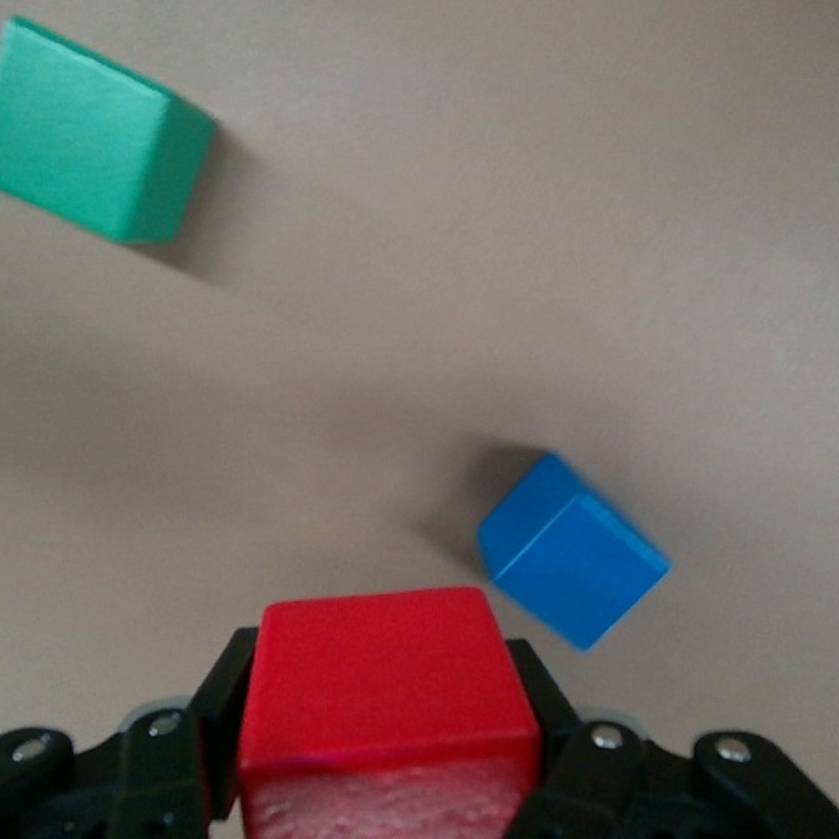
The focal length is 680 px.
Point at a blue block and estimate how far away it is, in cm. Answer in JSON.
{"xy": [565, 554], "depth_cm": 24.6}
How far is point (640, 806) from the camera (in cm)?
10.2
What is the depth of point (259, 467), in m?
0.280
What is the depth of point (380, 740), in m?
0.115
